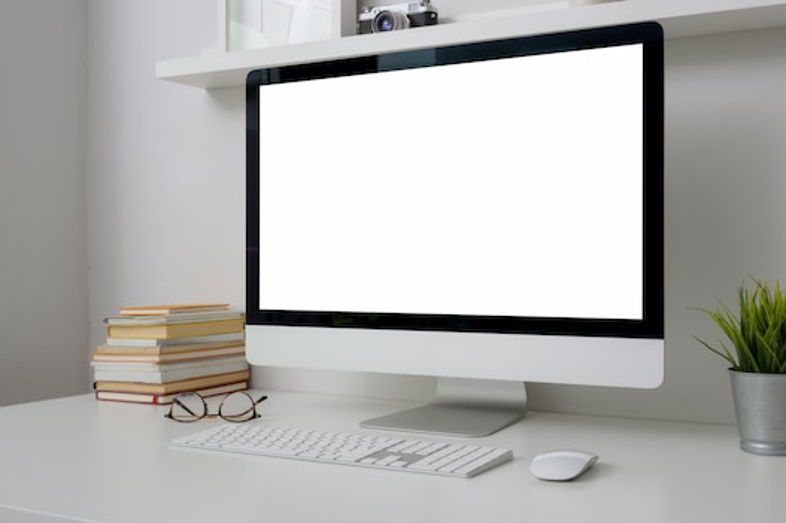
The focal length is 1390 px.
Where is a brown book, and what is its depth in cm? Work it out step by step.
Pixel: (173, 385)
Edge pixels: (96, 389), (248, 379)
Size in the image = √((248 − 96)² + (389 − 379)²) = 152 px
Physical size ≈ 23.0 cm
Depth = focal length × physical size / size in the image = 1390 × 23.0 / 152 = 210.3 cm
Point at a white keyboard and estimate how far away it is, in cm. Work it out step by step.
Pixel: (349, 450)
Edge pixels: (170, 441), (510, 459)
Size in the image = √((510 − 170)² + (459 − 441)²) = 340 px
Physical size ≈ 40.7 cm
Depth = focal length × physical size / size in the image = 1390 × 40.7 / 340 = 166.4 cm
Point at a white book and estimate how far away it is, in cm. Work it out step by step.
Pixel: (166, 370)
Edge pixels: (94, 374), (248, 365)
Size in the image = √((248 − 94)² + (374 − 365)²) = 154 px
Physical size ≈ 23.0 cm
Depth = focal length × physical size / size in the image = 1390 × 23.0 / 154 = 207.6 cm
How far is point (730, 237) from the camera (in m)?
1.877
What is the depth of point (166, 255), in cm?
235.7
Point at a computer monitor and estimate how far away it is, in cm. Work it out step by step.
Pixel: (461, 218)
Edge pixels: (246, 245), (661, 194)
Size in the image = √((661 − 246)² + (245 − 194)²) = 418 px
Physical size ≈ 53.8 cm
Depth = focal length × physical size / size in the image = 1390 × 53.8 / 418 = 178.9 cm
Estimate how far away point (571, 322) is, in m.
1.725
